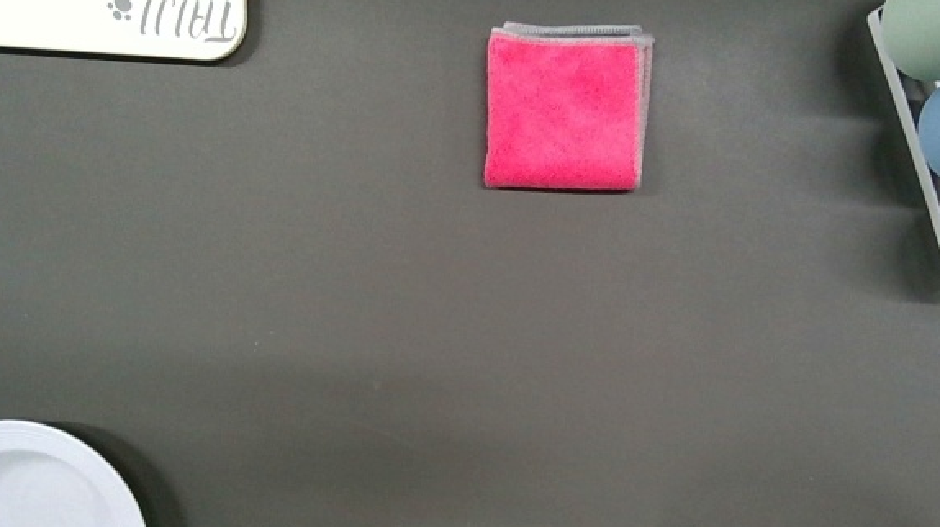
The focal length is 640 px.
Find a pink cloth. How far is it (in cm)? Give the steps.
Pixel: (565, 87)
Edge pixels: (566, 189), (571, 27)
Size in the image = √((571 - 566)² + (189 - 27)²) = 162 px
Physical size ≈ 12.1 cm
Depth = focal length × physical size / size in the image = 640 × 12.1 / 162 = 47.8 cm
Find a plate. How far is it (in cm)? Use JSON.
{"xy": [64, 526], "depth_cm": 58.6}
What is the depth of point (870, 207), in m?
0.492
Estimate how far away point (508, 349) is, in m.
0.535
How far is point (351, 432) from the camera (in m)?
0.560
